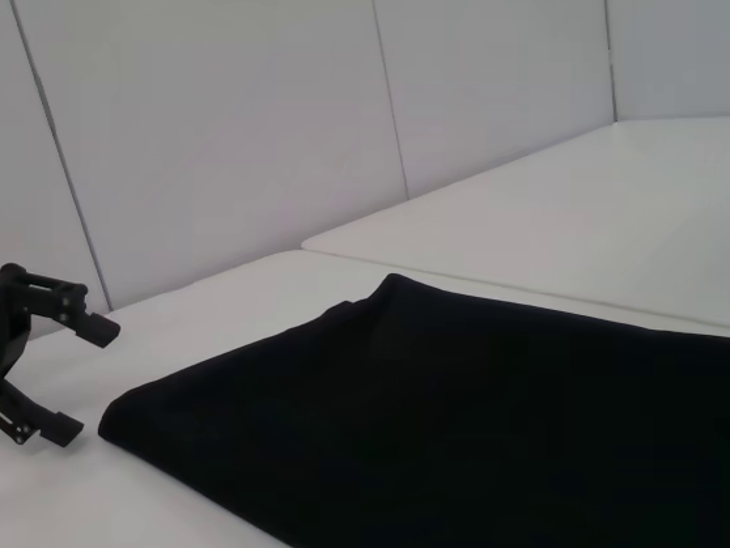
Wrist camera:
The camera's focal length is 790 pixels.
Q: Please tell me the depth of point <399, 420> as seen from the camera.
A: 17.2 inches
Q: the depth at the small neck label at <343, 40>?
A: I don't see a small neck label.
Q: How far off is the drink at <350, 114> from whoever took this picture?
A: I'd need a view that shows the drink, and this one doesn't.
Q: Locate the cloth and estimate the distance from the camera (inches).
A: <492, 430>, 16.0 inches
